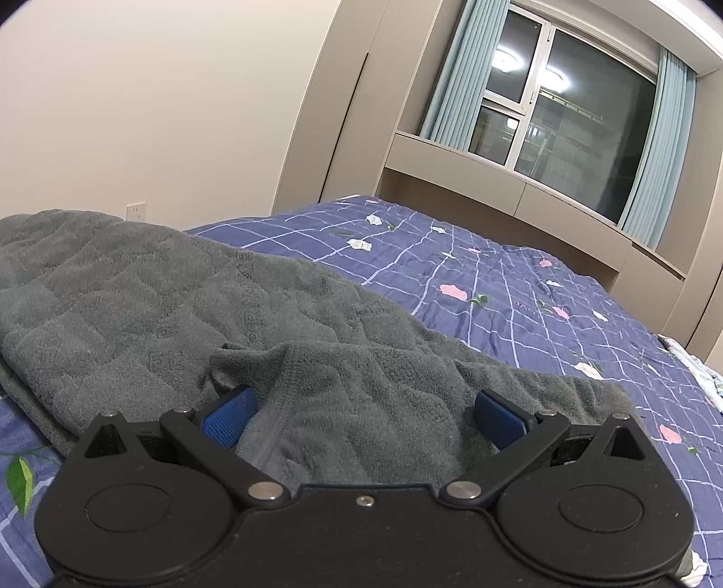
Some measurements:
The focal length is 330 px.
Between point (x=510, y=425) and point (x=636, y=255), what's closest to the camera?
Point (x=510, y=425).
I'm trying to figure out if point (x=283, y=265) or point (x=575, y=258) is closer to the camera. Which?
Point (x=283, y=265).
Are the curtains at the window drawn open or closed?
Drawn open
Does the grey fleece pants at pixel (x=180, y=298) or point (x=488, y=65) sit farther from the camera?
Point (x=488, y=65).
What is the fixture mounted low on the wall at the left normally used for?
It is normally used for supplying electricity to plugged-in devices.
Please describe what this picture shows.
A black gripper with blue pads is positioned at a grey quilted fabric item lying on a blue floral bedspread, with a curtained window in the background.
